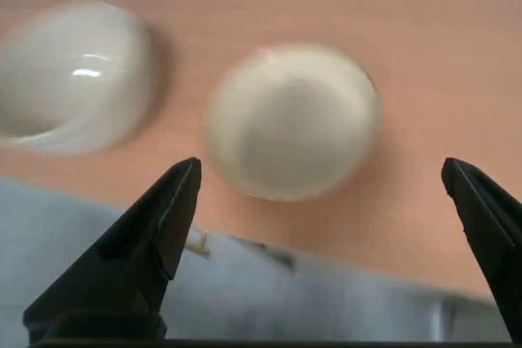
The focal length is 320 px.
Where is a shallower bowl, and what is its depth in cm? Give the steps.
Pixel: (293, 122)
Opposite edges: (205, 122), (380, 122)
Apparent size = 380 - 205 = 175 px
Physical size ≈ 14.3 cm
Depth = focal length * physical size / apparent size = 320 * 14.3 / 175 = 26.1 cm
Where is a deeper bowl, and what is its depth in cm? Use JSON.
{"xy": [64, 78], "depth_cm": 31.0}
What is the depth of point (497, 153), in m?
0.235
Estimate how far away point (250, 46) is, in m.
0.321
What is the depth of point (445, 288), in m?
0.198
